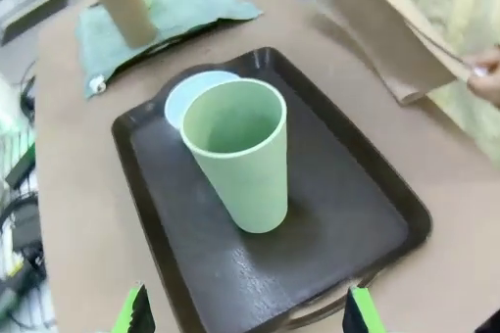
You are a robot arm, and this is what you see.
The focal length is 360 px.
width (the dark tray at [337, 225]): 0.287 meters
